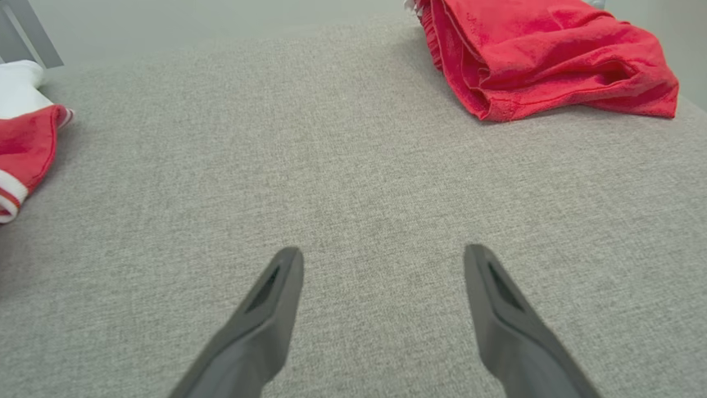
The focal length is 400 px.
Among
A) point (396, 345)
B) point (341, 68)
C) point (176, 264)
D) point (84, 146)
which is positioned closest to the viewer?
point (396, 345)

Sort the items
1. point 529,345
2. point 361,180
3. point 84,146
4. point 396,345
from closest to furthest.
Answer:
point 529,345 → point 396,345 → point 361,180 → point 84,146

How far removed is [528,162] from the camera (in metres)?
0.223

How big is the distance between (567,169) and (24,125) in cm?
30.9

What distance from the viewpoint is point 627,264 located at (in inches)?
6.88

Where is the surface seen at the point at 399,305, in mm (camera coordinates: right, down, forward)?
(19, 44, 164)

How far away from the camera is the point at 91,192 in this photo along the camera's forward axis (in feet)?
0.732

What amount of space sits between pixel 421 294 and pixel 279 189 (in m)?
0.093

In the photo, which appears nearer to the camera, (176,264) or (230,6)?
(176,264)

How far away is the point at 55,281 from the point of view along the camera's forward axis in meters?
0.181

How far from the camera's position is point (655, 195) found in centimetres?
20.4

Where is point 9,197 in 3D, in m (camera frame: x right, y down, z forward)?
(-0.175, -0.001, 0.208)

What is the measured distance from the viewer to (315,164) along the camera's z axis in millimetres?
229

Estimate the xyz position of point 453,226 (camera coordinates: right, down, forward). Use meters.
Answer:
(0.048, 0.013, 0.192)

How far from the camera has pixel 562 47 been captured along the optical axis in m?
0.256

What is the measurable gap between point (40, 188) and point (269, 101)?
0.469ft

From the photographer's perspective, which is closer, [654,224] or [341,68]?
[654,224]

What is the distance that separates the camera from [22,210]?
8.54 inches

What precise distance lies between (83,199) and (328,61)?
0.196 m

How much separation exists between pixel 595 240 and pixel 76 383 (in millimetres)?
225

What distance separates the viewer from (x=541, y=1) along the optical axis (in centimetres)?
31.9

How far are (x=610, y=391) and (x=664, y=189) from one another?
124 mm

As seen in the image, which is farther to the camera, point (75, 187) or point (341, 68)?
point (341, 68)
